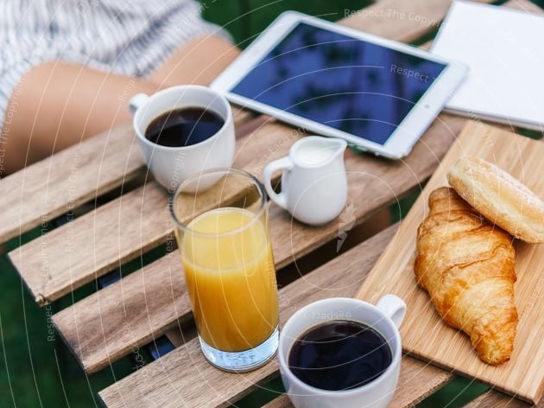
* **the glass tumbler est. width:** 6.0 centimetres
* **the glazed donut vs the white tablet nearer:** The glazed donut
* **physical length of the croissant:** 13.2 centimetres
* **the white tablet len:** 19.2 centimetres
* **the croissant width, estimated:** 6.8 centimetres
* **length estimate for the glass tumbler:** 13.8 centimetres
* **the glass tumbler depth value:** 77.1 centimetres
